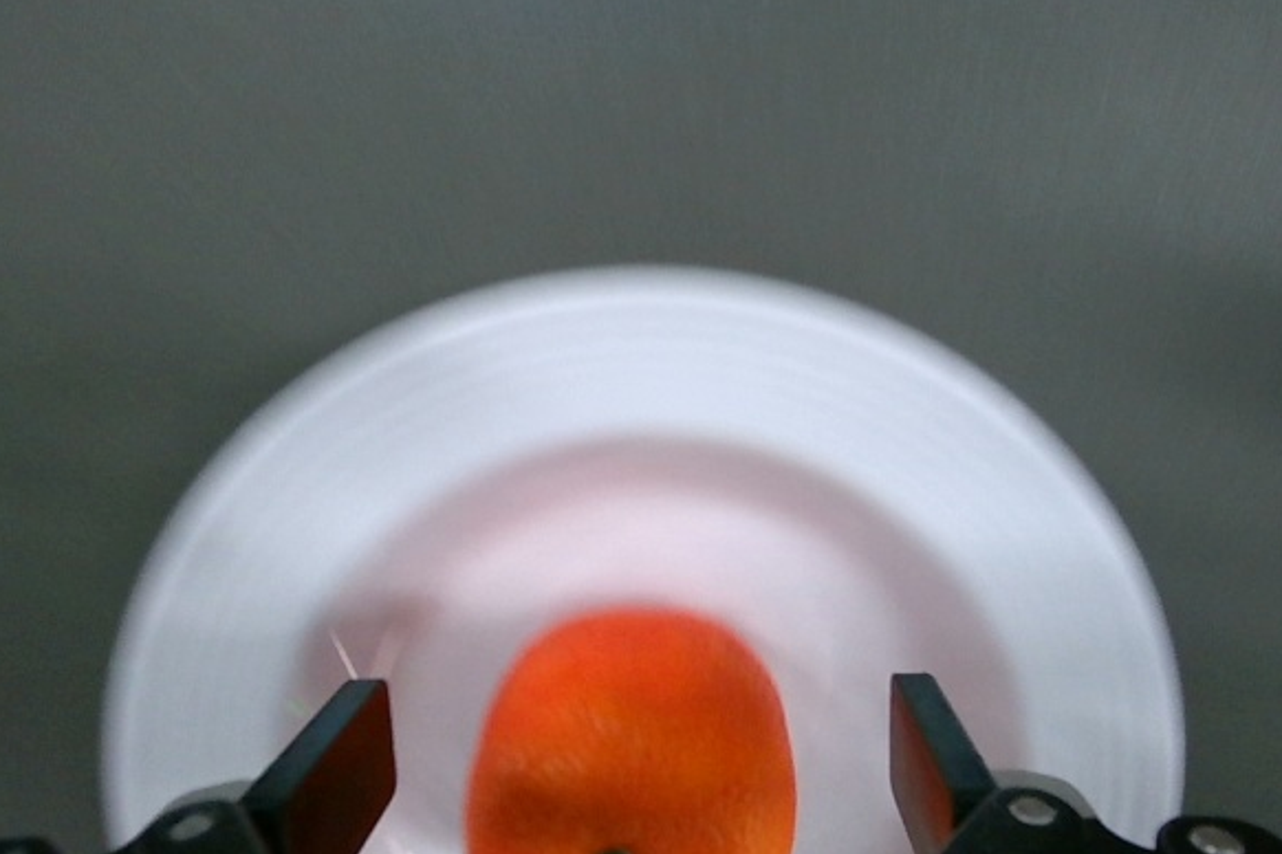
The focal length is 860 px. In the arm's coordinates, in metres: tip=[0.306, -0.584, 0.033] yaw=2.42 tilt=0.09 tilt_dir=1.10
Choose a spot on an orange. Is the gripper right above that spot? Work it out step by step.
Orange: pixel (631, 795)
Spot straight below the gripper: (644, 732)
Offset right in the image ≈ -0.002 m
Offset up in the image ≈ -0.001 m
Image right, in the arm's axes = (cos(yaw), sin(yaw)) = (cos(2.42), sin(2.42)) = (-0.751, 0.661)
Image up, in the arm's axes = (-sin(yaw), cos(yaw)) = (-0.661, -0.751)
Move = offset right × image right + offset up × image up = -0.002 × (-0.751, 0.661) + (-0.001) × (-0.661, -0.751) = (0.002, -0.001) m
Goal = tip + move = (0.306, -0.584) + (0.002, -0.001) = (0.308, -0.585) m
Distance to move = √(0.002² + (-0.001)²) = 0.002 m
Lined up (within 0.02 m)? 0.002 < 0.02, so yes
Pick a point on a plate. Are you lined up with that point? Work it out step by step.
Plate: pixel (743, 450)
Spot straight below the gripper: (644, 732)
Offset right in the image ≈ 0.021 m
Offset up in the image ≈ 0.050 m
Image right, in the arm's axes = (cos(yaw), sin(yaw)) = (cos(2.42), sin(2.42)) = (-0.751, 0.661)
Image up, in the arm's axes = (-sin(yaw), cos(yaw)) = (-0.661, -0.751)
Move = offset right × image right + offset up × image up = 0.021 × (-0.751, 0.661) + 0.050 × (-0.661, -0.751) = (-0.049, -0.024) m
Goal = tip + move = (0.306, -0.584) + (-0.049, -0.024) = (0.257, -0.608) m
Distance to move = √((-0.049)² + (-0.024)²) = 0.055 m
Lined up (within 0.02 m)? 0.055 ≥ 0.02, so no
